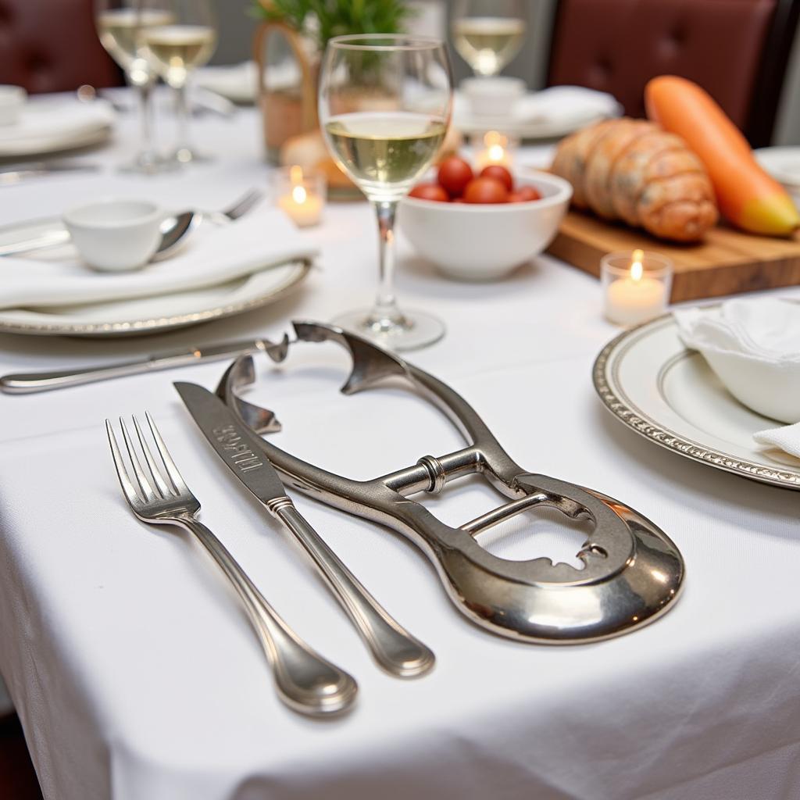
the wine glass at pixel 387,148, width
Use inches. about 2.7 in
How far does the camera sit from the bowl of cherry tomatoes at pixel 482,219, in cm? about 100.0 cm
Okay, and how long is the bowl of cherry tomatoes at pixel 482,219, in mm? about 123 mm
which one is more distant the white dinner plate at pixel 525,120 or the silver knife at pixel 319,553 the white dinner plate
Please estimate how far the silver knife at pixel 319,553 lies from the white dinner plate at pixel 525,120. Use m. about 0.995 m
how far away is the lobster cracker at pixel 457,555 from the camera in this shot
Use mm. about 641 mm
